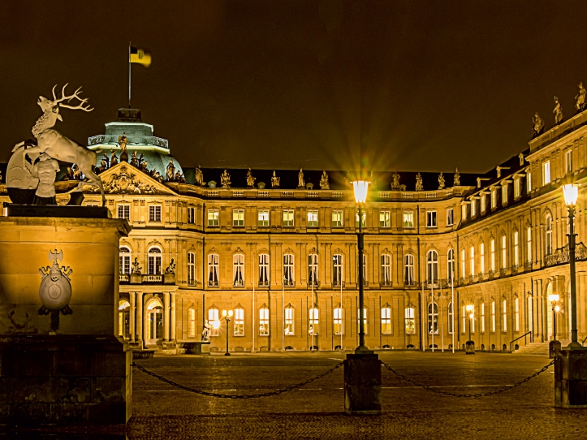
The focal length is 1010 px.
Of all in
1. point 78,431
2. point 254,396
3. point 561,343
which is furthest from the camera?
point 561,343

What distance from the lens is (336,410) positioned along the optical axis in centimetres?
2164

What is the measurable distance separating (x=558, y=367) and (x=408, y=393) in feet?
16.9

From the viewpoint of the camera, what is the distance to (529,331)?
64.7 meters

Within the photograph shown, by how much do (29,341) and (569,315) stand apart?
44662 mm

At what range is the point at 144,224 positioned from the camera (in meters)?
79.8

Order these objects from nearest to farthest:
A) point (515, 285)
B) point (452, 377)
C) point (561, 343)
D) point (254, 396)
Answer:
point (254, 396)
point (452, 377)
point (561, 343)
point (515, 285)

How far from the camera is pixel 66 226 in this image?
18624 mm

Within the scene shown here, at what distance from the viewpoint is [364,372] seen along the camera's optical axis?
2072 cm

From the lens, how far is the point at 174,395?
1014 inches

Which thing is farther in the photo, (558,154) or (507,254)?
(507,254)

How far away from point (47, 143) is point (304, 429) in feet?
23.3

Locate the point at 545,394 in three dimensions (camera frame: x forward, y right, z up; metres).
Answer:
(26.12, 6.47, -4.48)

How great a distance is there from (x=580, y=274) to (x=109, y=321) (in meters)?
42.3

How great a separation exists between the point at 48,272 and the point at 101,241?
43.5 inches

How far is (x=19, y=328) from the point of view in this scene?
18.4 m

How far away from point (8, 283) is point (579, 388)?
481 inches

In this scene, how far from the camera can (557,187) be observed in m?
60.6

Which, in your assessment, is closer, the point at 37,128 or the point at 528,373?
the point at 37,128

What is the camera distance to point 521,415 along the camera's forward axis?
67.3 ft

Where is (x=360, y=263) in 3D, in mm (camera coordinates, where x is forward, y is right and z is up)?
(22722, 1509, -973)

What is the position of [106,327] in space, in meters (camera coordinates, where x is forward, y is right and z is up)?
(18.54, -3.42, -1.97)

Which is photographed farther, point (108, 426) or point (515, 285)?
point (515, 285)
